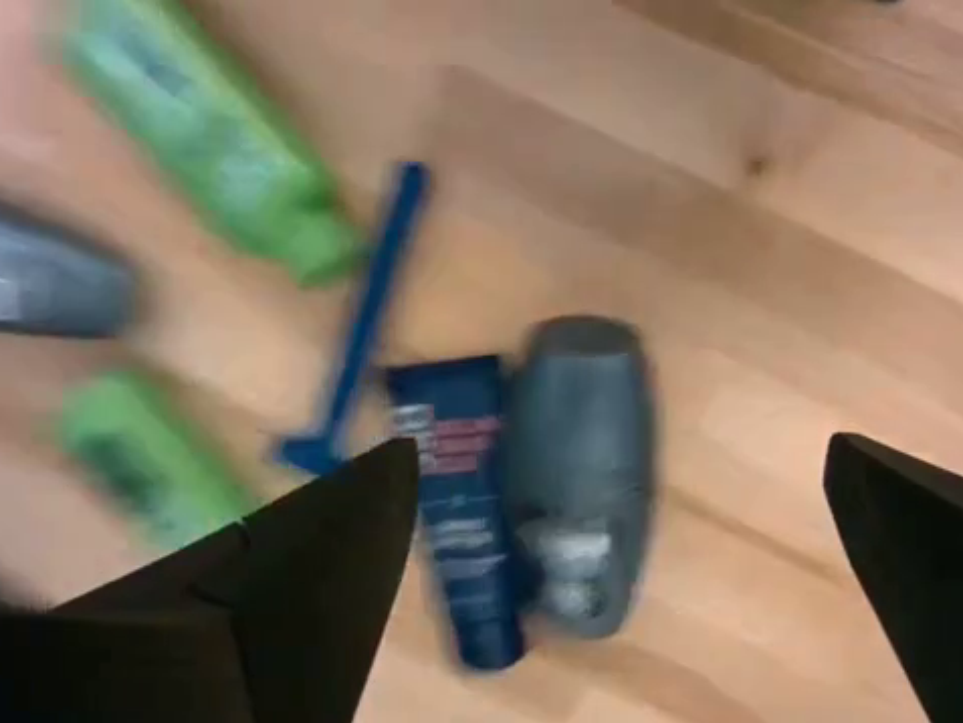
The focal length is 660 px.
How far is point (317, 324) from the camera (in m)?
0.22
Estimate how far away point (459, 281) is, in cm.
20.8
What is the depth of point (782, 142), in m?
0.18
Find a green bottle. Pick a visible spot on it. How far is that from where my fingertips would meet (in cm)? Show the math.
Where the fingertips would meet: at (639, 474), depth ≈ 10.9 cm
Green bottle: at (164, 79), depth ≈ 17.8 cm
Forward = object depth − fingertip depth = 17.8 − 10.9 = 6.9 cm
Right of the fingertips ≈ -12.3 cm
Down from the fingertips ≈ -9.5 cm
Distance = √(forward² + right² + down²) = √(6.9² + (-12.3)² + (-9.5)²) = 17.0 cm
